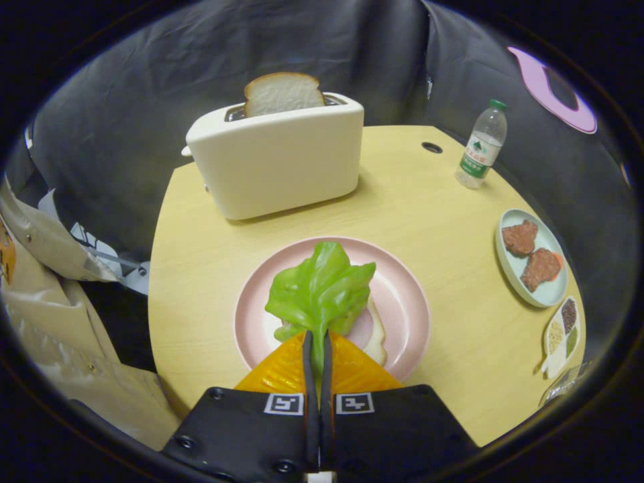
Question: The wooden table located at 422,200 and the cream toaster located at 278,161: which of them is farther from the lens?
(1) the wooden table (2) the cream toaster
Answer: 1

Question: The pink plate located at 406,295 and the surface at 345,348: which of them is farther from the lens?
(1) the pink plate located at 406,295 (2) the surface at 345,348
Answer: 1

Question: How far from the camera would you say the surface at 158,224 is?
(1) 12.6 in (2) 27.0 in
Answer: 1

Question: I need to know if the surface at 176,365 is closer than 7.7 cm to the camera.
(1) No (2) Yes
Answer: 1

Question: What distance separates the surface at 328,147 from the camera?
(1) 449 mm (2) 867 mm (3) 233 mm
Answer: 3

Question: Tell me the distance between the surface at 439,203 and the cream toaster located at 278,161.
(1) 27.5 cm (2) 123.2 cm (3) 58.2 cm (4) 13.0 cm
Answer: 1

